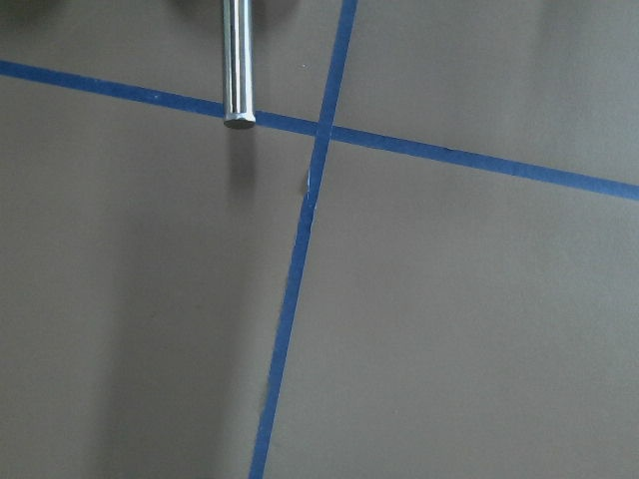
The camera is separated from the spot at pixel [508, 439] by 13.1 in.
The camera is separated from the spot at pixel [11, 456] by 12.8 in.
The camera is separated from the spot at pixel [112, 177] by 12.7 in.
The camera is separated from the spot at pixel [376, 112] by 12.7 in.
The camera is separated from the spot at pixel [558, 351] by 13.0 in.
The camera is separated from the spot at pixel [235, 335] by 12.8 in.
